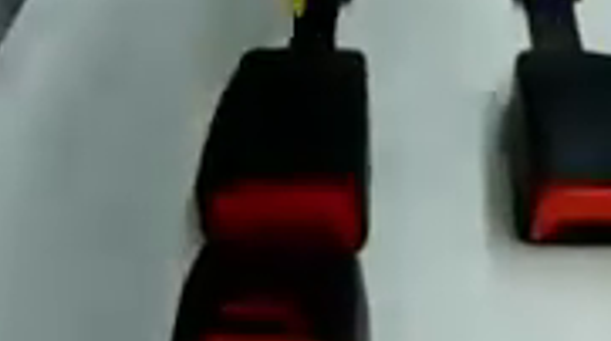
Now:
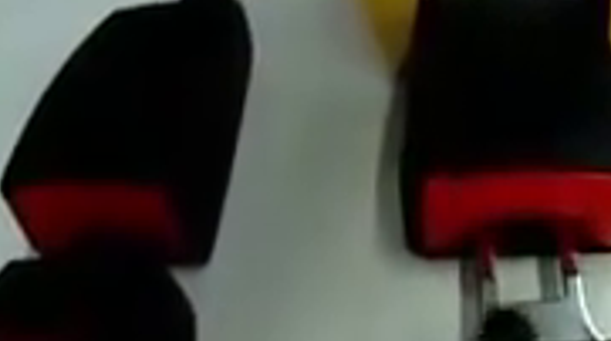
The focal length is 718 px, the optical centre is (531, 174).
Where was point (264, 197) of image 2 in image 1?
[394, 202]
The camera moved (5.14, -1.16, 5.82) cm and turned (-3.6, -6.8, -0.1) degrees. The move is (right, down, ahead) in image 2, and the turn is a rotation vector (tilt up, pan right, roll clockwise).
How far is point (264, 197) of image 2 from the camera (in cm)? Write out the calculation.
Match in image 1: (394, 202)
Lens distortion: too large to triangulate
Depth by eye: about 17.5 cm
